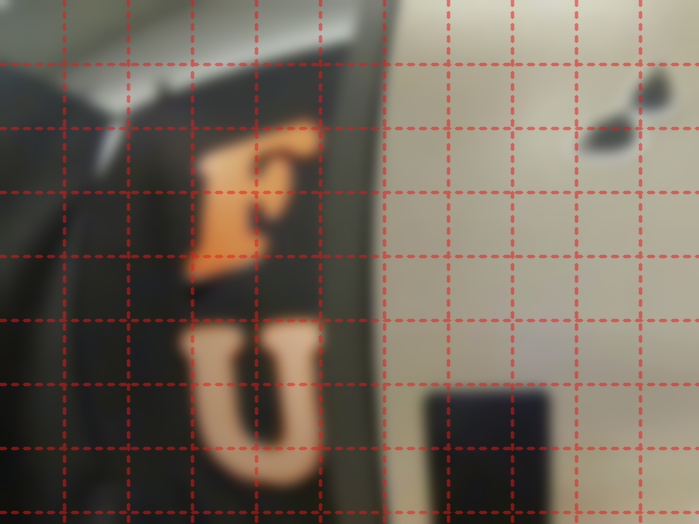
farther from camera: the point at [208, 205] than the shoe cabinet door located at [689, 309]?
yes

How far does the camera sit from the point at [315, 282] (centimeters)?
The camera sees the point at [315, 282] at a depth of 69.6 centimeters.

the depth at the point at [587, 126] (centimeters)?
Seen from the camera, the point at [587, 126] lies at a depth of 13.7 centimeters.

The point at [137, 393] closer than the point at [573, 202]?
no

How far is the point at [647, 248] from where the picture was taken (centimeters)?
The photo places the point at [647, 248] at a depth of 12.1 centimeters.

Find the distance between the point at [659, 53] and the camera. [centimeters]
The camera sees the point at [659, 53] at a depth of 13.6 centimeters.

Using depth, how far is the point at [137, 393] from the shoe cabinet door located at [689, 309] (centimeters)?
As the crow flies, the point at [137, 393] to the shoe cabinet door located at [689, 309] is 86.9 centimeters.

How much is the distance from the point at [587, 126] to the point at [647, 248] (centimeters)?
The point at [647, 248] lies at a distance from the point at [587, 126] of about 5.3 centimeters.

